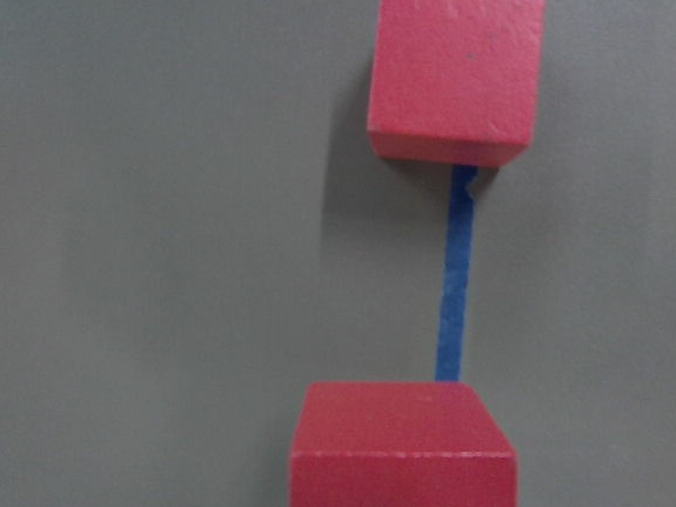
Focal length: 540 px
Camera-wise, pixel (637,67) or pixel (424,20), which is closer?
Answer:
pixel (424,20)
From this vantage point, how far off is pixel (387,5)?
Answer:
16.4 cm
I want the one farther from the camera, pixel (449,438) or pixel (581,4).
Answer:
pixel (581,4)
Compute the depth of pixel (442,500) in camera coordinates.
Answer:
12.0 cm
How far off is pixel (52,0) from whoever took this picture?
Answer:
22.8 cm
Estimate, in the real 3D scene, the distance from pixel (424,20) to pixel (449,438).
Answer:
11.9 cm
